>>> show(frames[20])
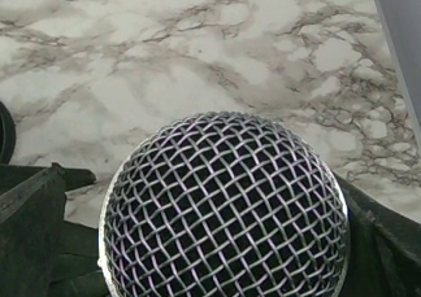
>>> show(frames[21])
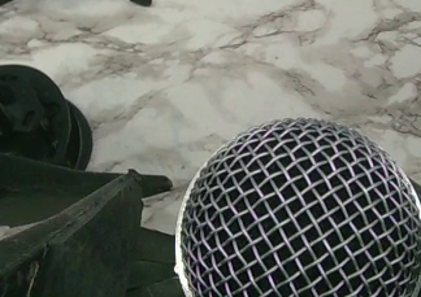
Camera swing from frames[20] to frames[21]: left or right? left
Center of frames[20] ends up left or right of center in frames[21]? right
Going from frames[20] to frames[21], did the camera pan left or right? left
